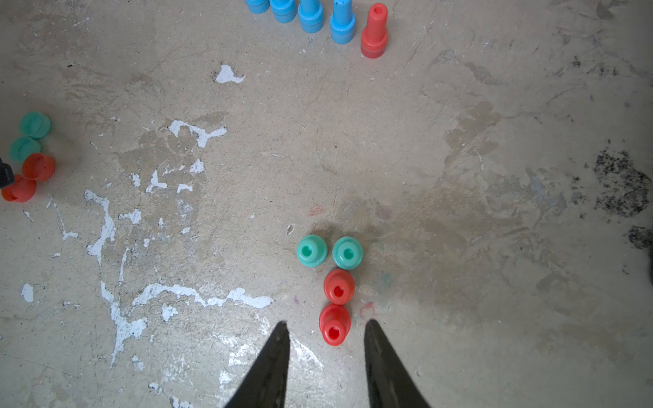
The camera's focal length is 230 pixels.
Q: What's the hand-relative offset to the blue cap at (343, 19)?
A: 1.5 cm right, then 13.7 cm up, then 21.0 cm forward
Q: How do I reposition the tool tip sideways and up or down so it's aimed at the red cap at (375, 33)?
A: 4.5 cm right, then 12.5 cm up
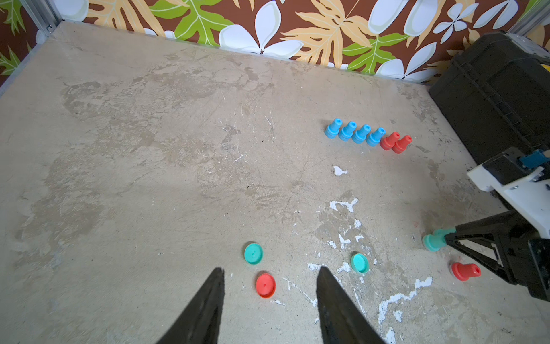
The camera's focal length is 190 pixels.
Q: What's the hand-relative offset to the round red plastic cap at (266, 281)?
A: 0.8 cm left, then 15.3 cm down, then 10.4 cm forward
